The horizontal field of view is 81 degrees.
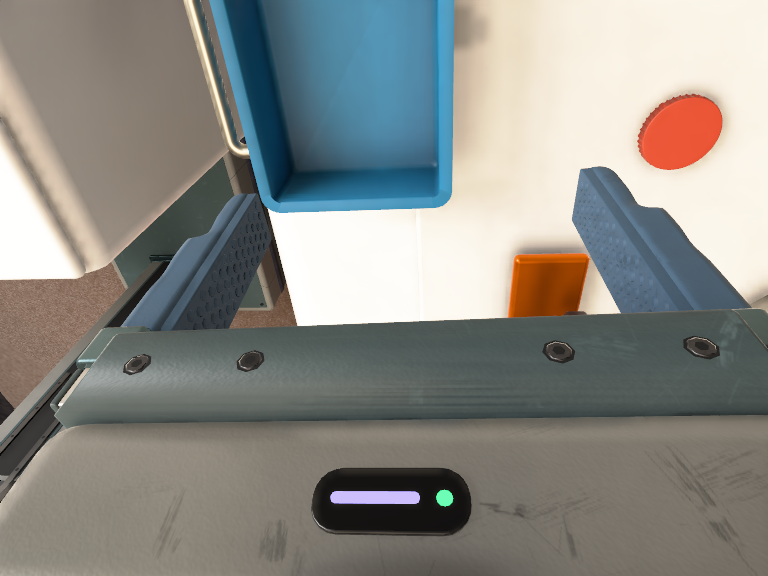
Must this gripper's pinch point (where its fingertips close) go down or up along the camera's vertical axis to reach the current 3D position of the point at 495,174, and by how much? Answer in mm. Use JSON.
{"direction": "up", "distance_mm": 65}

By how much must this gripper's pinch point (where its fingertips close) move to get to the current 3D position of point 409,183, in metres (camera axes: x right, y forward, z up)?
(0.009, 0.178, 0.050)

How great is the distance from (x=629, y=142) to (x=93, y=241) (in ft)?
1.778

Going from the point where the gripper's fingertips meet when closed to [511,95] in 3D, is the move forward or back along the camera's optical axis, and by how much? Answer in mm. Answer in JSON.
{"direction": "forward", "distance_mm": 173}

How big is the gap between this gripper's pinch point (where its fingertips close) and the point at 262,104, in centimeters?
20.4

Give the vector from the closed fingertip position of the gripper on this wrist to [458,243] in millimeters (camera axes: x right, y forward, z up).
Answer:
(58, 251, 12)

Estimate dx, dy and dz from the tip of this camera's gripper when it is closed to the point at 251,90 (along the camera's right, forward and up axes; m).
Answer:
(-0.098, 0.133, 0.100)

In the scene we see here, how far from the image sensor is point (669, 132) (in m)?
0.330

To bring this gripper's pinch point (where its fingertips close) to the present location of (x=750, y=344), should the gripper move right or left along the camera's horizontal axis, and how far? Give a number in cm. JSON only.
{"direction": "right", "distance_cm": 4.4}

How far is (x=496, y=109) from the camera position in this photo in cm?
34.0

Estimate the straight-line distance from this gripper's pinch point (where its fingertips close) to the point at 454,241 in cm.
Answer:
25.7

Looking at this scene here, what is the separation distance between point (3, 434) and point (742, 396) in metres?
1.037

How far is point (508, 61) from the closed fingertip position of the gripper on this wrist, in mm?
222

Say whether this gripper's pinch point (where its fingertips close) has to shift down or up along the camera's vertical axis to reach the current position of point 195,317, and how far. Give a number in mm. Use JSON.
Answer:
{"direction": "down", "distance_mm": 37}

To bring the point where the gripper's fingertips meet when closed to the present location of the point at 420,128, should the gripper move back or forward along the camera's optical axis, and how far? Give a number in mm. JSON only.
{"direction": "forward", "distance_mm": 184}

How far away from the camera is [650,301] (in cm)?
10.2

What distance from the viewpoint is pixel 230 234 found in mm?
139

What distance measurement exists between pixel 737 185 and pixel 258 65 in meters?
0.379

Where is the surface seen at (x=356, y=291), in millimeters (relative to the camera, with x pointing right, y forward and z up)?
(-28, 462, -4)

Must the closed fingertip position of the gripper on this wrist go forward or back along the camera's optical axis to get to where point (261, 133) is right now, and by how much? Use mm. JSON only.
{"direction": "forward", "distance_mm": 149}
